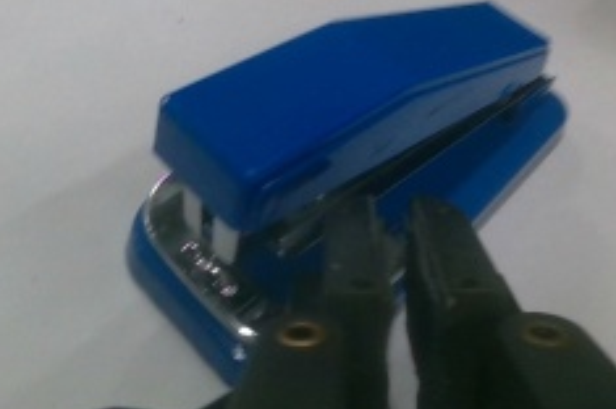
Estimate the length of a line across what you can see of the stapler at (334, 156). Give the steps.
Real span ≈ 11.2 cm
Edge pixels: (137, 277), (533, 35)
Span in the image = √((533 − 137)² + (277 − 35)²) = 464 px
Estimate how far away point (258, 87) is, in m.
0.09
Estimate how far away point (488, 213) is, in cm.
16.2
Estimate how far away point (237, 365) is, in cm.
11.4
